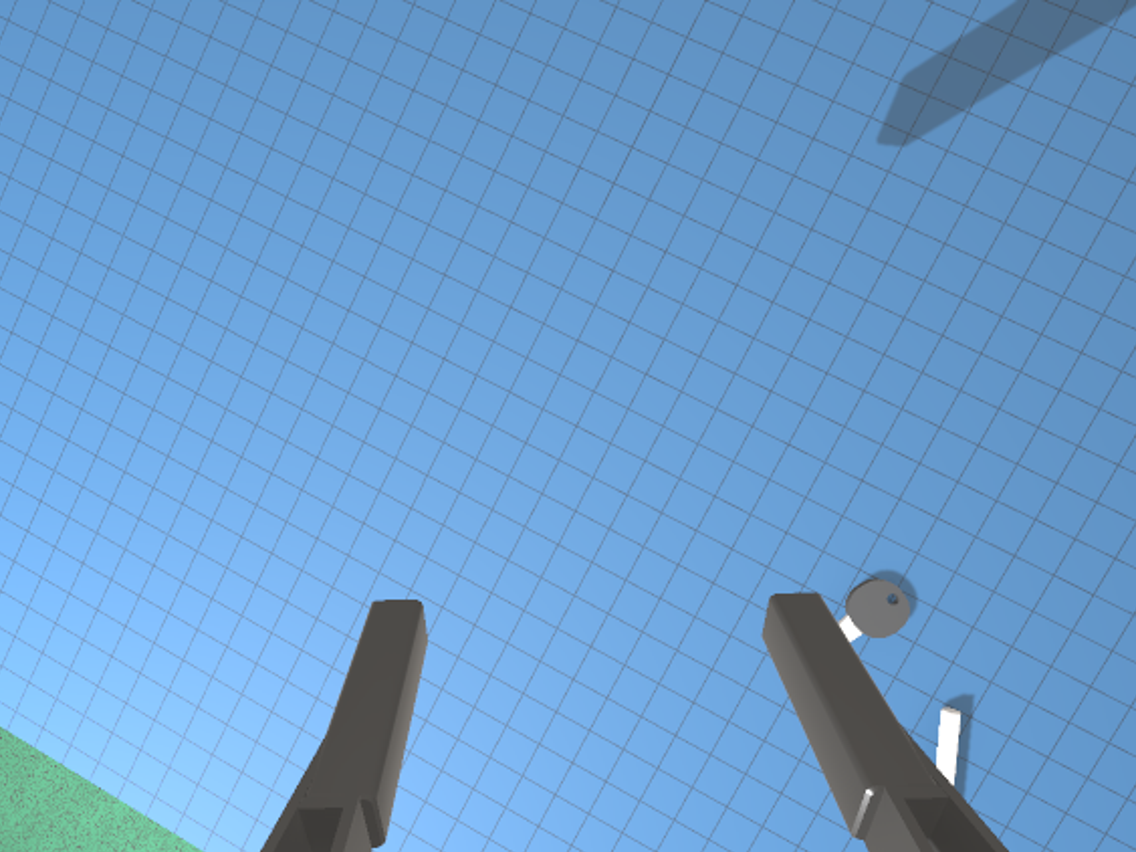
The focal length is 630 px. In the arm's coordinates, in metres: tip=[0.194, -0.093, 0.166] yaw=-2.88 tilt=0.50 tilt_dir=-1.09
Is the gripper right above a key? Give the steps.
Key: at (874, 610)
Where the gripper would land: (604, 549)
Error right in the image ~ 0.093 m
Error up in the image ~ -0.021 m
Image right, in the arm's axes = (cos(yaw), sin(yaw)) = (cos(-2.88), sin(-2.88)) = (-0.966, -0.259)
Image up, in the arm's axes = (-sin(yaw), cos(yaw)) = (0.259, -0.966)
Move = error right * image right + error up * image up = 0.093 * (-0.966, -0.259) + (-0.021) * (0.259, -0.966) = (-0.095, -0.004) m
Target = tip + move = (0.194, -0.093) + (-0.095, -0.004) = (0.099, -0.097) m
Distance to move = sqrt((-0.095)**2 + (-0.004)**2) = 0.095 m
Lined up (within 0.02 m)? 0.095 >= 0.02, so no
